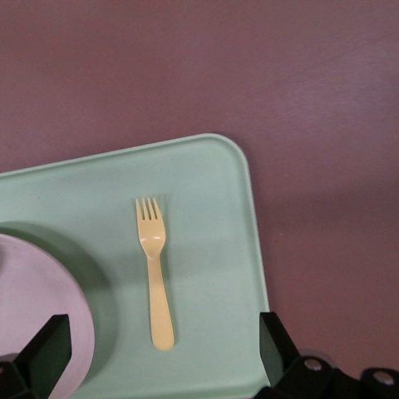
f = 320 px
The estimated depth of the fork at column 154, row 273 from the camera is 310 mm.
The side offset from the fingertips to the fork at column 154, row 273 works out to 18 mm left.
